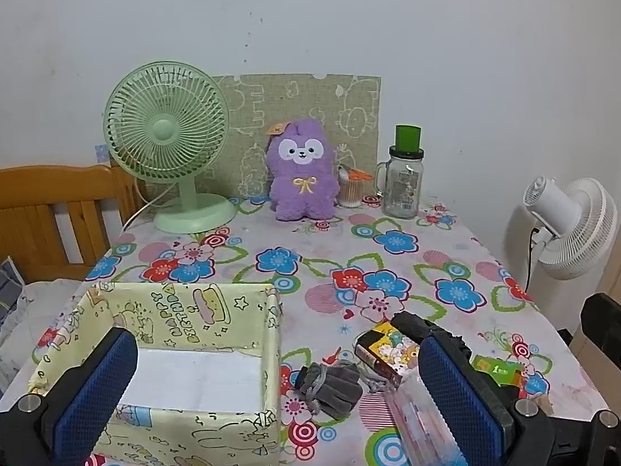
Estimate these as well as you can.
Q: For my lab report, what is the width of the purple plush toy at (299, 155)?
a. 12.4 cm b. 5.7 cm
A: a
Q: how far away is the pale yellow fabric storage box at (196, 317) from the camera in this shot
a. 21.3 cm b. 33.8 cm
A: b
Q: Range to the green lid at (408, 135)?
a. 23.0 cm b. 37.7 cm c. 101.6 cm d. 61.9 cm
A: d
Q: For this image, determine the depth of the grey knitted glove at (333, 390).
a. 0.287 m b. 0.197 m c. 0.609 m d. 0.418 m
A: a
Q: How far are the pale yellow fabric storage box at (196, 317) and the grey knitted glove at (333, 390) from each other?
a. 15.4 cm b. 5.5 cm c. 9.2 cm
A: a
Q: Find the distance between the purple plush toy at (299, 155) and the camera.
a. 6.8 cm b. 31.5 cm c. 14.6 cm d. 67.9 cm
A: d
